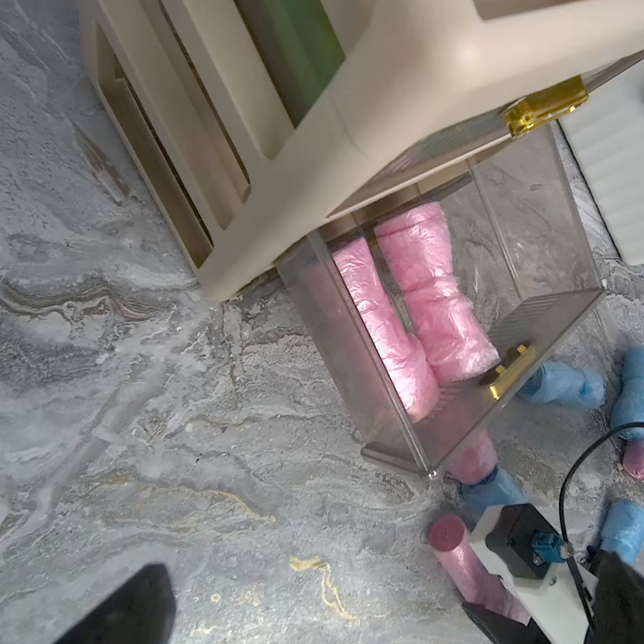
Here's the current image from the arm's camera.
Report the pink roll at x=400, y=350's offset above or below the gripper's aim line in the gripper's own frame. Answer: Down by 3.4 cm
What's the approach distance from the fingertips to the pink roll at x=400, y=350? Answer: Approx. 16.5 cm
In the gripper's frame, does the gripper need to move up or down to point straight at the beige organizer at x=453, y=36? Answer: Up
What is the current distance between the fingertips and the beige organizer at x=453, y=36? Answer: Approx. 10.8 cm
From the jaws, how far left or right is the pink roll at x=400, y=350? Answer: Right by 0.7 cm
